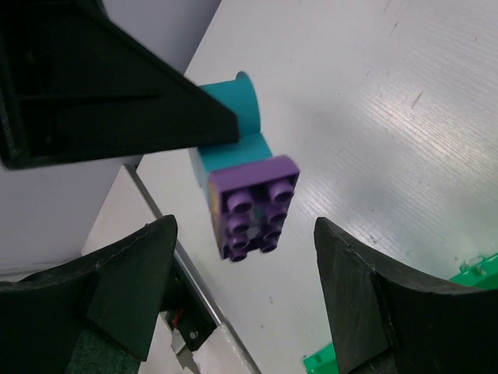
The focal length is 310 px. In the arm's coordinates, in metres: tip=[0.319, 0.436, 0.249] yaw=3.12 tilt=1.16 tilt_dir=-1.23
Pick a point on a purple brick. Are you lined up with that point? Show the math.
Purple brick: pixel (254, 206)
Going straight down, the gripper lands at: (244, 223)
Error right in the image ≈ 0.025 m
Error up in the image ≈ 0.006 m
Image right, in the arm's axes = (cos(yaw), sin(yaw)) = (cos(3.12), sin(3.12)) = (-1.000, 0.022)
Image up, in the arm's axes = (-sin(yaw), cos(yaw)) = (-0.022, -1.000)
Move = error right * image right + error up * image up = 0.025 * (-1.000, 0.022) + 0.006 * (-0.022, -1.000) = (-0.025, -0.005) m
Target = tip + move = (0.319, 0.436) + (-0.025, -0.005) = (0.294, 0.431) m
Distance to move = sqrt((-0.025)^2 + (-0.005)^2) = 0.025 m
Lined up (within 0.02 m)? 0.025 >= 0.02, so no
